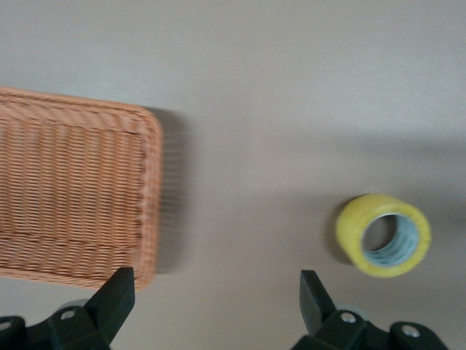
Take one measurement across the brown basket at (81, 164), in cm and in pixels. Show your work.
True size ≈ 24.3 cm
Opposite edges: (75, 284), (81, 98)
Apparent size = sqrt((81 - 75)^2 + (284 - 98)^2) = 186 px
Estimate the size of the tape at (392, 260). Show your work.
True size ≈ 10.9 cm
Opposite edges: (364, 271), (399, 201)
Apparent size = sqrt((399 - 364)^2 + (271 - 201)^2) = 78 px
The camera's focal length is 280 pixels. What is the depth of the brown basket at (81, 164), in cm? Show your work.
Distance = focal length * true size / apparent size = 280 * 24.3 / 186 = 36.6 cm
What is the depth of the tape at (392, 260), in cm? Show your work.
Distance = focal length * true size / apparent size = 280 * 10.9 / 78 = 39.1 cm
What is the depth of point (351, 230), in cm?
38.6
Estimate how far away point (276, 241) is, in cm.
43.0
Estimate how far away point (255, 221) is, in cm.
42.3
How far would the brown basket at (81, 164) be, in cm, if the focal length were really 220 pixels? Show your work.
Distance = focal length * true size / apparent size = 220 * 24.3 / 186 = 28.7 cm
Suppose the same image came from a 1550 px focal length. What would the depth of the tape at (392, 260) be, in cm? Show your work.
Distance = focal length * true size / apparent size = 1550 * 10.9 / 78 = 216.6 cm
